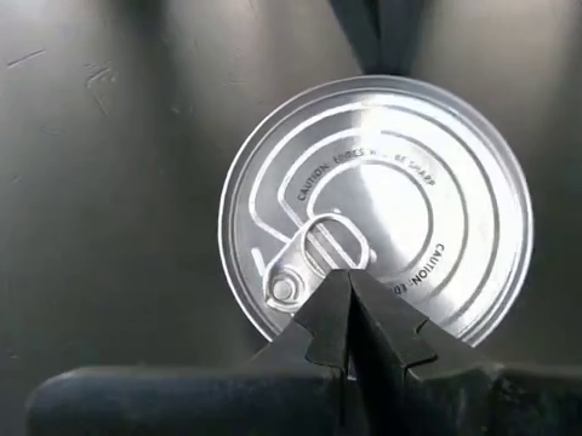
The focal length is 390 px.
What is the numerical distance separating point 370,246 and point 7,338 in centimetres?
11.2

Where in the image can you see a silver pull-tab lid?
[376,206]

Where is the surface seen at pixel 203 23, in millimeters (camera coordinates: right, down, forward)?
(-41, -91, 187)

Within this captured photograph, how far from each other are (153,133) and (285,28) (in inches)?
3.18

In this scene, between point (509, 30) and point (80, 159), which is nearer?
point (80, 159)

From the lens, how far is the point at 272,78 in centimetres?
16.9

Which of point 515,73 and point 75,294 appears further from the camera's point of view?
point 515,73

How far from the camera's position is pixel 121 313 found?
12.3cm

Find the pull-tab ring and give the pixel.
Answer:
(331, 247)

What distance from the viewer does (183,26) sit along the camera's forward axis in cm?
18.6

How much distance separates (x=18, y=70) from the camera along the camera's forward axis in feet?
0.569

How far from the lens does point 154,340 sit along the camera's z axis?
11.9 centimetres

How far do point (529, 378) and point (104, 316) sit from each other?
12.0cm

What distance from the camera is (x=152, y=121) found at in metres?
0.159

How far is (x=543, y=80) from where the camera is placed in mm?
168

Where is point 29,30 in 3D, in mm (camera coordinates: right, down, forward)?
(-119, -85, 185)

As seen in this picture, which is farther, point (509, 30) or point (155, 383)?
point (509, 30)

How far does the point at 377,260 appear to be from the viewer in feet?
0.389

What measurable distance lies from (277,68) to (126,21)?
3.04 inches
